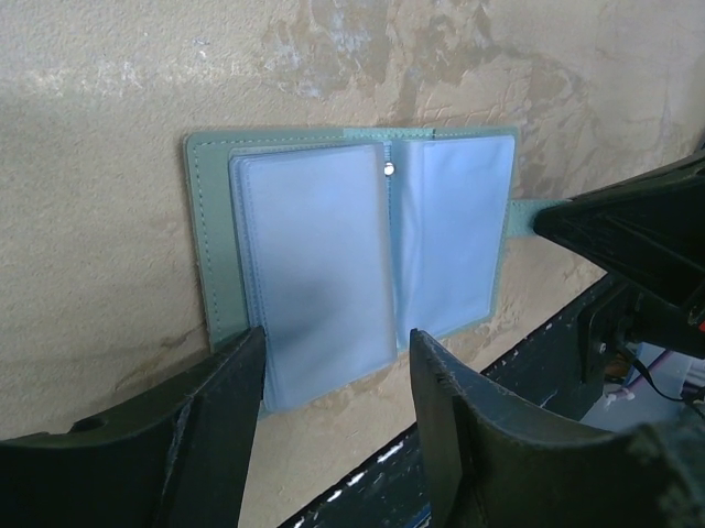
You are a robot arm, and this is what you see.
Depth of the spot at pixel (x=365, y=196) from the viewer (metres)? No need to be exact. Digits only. 0.16
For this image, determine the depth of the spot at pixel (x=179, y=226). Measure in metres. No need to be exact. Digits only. 0.13
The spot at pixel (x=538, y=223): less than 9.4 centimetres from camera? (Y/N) N
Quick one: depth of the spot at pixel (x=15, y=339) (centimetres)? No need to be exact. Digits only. 11
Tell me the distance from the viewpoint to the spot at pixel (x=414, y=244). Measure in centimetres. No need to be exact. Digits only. 19
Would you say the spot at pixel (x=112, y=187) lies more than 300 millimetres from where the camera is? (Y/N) N
